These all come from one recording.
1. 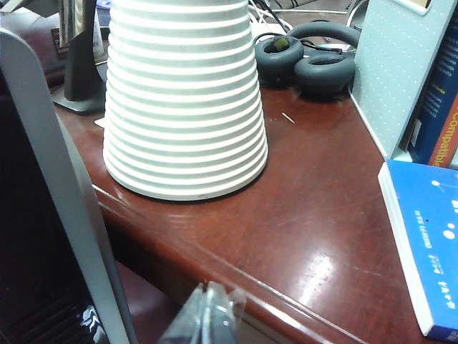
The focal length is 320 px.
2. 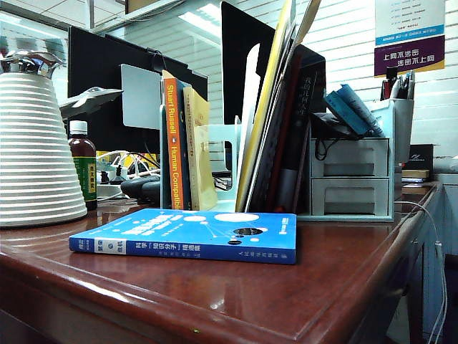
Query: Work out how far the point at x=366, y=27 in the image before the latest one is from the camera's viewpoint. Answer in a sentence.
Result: I'd say 458mm.
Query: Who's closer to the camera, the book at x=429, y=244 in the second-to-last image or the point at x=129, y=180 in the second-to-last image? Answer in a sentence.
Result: It looks like the book at x=429, y=244 in the second-to-last image is nearer.
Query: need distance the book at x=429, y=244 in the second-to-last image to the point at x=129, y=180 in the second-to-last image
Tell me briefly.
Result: roughly 250mm
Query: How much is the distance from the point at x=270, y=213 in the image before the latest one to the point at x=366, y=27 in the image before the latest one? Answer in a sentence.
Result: The distance is about 333mm.
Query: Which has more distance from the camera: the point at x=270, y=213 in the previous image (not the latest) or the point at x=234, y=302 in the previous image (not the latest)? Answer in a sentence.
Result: I think the point at x=270, y=213 in the previous image (not the latest).
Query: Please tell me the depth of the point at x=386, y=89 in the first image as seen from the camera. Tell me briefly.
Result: 384mm.
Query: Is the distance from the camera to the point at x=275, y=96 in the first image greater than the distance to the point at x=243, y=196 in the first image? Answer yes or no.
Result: yes
